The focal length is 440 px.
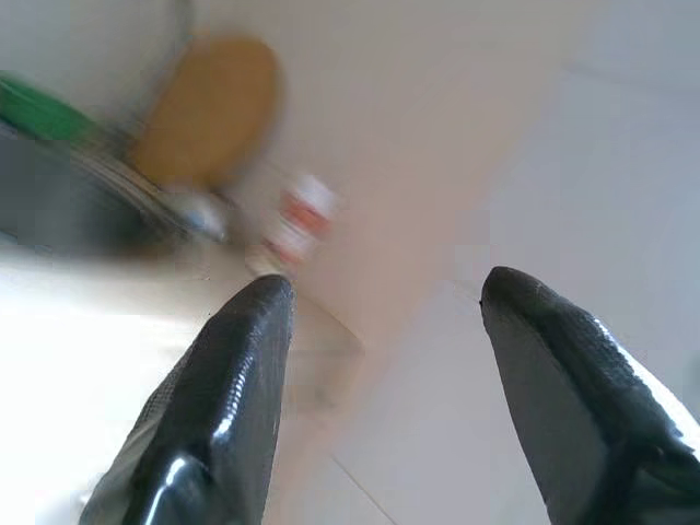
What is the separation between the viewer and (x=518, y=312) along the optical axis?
8.3 centimetres

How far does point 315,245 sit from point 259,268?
80mm

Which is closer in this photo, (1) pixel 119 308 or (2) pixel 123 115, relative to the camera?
(1) pixel 119 308

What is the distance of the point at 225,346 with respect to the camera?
0.067 meters

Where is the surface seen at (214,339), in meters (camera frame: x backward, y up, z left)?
(-0.069, -0.013, 0.021)

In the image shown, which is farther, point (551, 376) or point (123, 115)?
point (123, 115)

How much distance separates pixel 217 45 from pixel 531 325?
2.953 ft

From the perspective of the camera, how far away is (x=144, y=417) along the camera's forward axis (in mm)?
60

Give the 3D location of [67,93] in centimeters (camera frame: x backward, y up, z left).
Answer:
(-76.8, 28.4, 49.0)

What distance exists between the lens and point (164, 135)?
2.727ft

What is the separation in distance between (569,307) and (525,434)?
0.99 inches

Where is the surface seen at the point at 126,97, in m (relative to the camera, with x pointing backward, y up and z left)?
(-0.817, 0.294, 0.413)

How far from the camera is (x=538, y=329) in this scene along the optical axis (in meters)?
0.074

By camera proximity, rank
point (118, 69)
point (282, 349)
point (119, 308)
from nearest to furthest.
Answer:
point (282, 349) → point (119, 308) → point (118, 69)

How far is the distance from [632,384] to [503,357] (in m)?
0.034

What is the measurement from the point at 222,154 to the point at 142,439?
30.98 inches

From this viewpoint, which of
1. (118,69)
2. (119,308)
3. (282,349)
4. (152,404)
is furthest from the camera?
(118,69)

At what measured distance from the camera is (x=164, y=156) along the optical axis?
0.818m

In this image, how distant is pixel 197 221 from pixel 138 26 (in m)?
0.424

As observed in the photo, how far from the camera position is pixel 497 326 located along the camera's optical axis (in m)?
0.097

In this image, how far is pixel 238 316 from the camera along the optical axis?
0.075 meters

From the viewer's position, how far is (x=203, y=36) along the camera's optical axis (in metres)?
0.853
